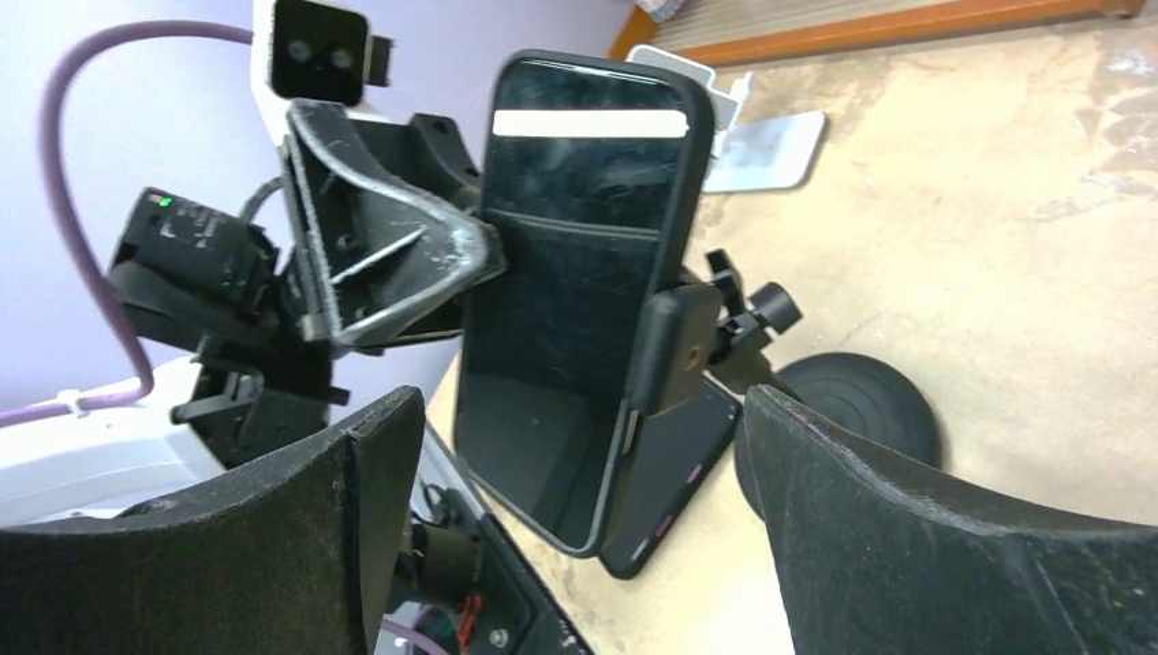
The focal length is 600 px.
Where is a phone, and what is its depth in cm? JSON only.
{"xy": [601, 123], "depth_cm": 15.8}
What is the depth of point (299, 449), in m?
0.100
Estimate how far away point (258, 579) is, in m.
0.075
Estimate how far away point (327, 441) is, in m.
0.102
